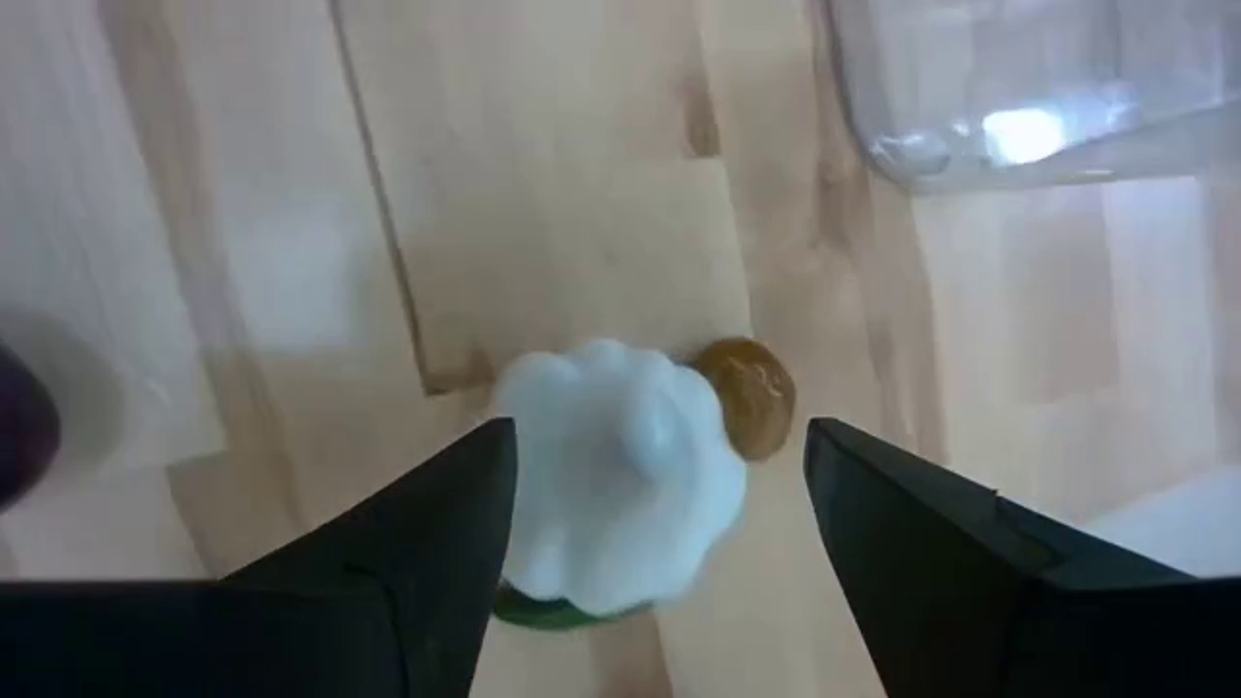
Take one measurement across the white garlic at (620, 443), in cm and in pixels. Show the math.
Real size ≈ 5.5 cm
Endpoints: (616, 341), (628, 610)
Size in the image = √((628 - 616)² + (610 - 341)²) = 269 px
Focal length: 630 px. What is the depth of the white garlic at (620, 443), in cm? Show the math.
Distance = focal length · real size / size in the image = 630 · 5.5 / 269 = 12.9 cm
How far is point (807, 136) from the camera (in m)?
0.172
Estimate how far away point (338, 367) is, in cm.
14.3
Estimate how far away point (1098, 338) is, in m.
0.206
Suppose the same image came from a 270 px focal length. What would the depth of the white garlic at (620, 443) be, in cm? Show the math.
Distance = focal length · real size / size in the image = 270 · 5.5 / 269 = 5.5 cm
